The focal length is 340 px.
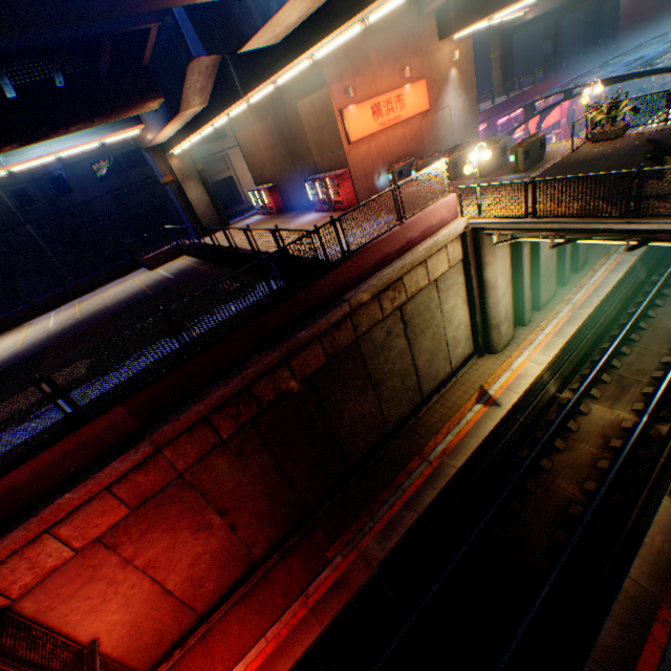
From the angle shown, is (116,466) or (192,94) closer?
(116,466)

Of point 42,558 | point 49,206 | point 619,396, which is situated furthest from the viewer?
point 49,206

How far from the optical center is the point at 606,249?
1903 cm

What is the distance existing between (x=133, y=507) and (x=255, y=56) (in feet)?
46.6

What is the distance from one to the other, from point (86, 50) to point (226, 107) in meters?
5.03

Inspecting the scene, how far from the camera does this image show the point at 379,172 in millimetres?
19609

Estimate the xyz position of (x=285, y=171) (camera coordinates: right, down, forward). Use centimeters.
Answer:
(-343, -1132, 2314)

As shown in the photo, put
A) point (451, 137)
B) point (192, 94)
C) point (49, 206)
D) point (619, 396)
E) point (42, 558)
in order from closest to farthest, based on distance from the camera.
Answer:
point (42, 558) → point (619, 396) → point (192, 94) → point (451, 137) → point (49, 206)

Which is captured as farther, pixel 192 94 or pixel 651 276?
pixel 651 276

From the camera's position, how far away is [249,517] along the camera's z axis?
984cm

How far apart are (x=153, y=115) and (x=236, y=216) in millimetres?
17571

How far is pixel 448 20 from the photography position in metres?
18.8

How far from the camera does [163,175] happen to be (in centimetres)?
2491

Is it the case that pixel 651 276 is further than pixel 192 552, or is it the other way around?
pixel 651 276

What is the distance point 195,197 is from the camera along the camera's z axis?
2616 cm

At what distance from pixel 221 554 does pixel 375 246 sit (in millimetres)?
10069

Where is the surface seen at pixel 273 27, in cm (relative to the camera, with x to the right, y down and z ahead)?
(-163, -806, 879)

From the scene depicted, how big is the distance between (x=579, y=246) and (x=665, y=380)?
7.97 meters

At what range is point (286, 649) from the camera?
8.69 metres

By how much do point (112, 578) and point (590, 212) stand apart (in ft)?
51.1

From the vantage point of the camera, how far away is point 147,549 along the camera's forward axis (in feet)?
26.9

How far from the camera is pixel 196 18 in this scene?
10.4 metres

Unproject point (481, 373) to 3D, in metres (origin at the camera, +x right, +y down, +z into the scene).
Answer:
(6.24, 1.63, 14.32)
